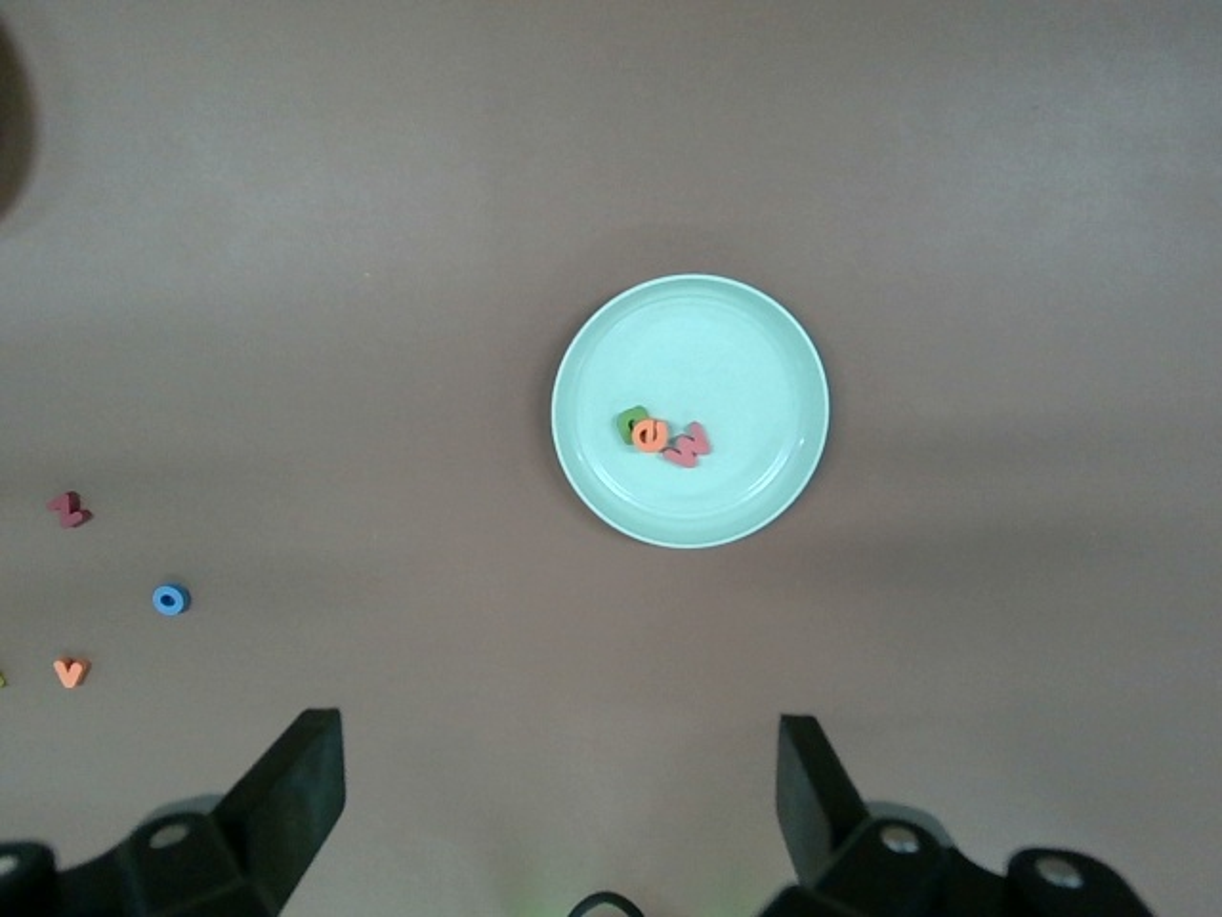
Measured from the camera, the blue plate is 535mm away.
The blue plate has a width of 197mm.
